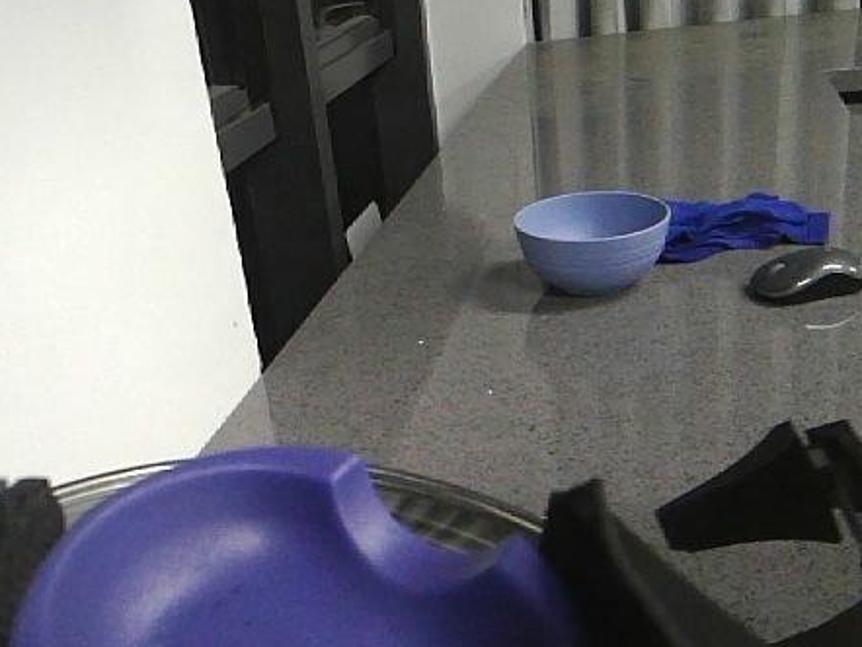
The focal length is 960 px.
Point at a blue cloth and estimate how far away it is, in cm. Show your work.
Position in the image: (745, 221)
Edge pixels: (742, 198), (745, 249)
Apparent size = √((745 − 742)² + (249 − 198)²) = 51 px
Real size ≈ 5.5 cm
Distance = focal length × real size ÷ apparent size = 960 × 5.5 ÷ 51 = 103.5 cm
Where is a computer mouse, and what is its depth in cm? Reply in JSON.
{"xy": [808, 269], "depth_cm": 84.4}
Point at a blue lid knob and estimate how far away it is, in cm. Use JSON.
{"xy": [303, 634], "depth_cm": 9.2}
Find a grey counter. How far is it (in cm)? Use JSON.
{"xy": [619, 380], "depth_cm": 76.8}
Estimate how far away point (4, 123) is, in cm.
53.5
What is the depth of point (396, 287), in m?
1.004
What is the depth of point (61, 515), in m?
0.107
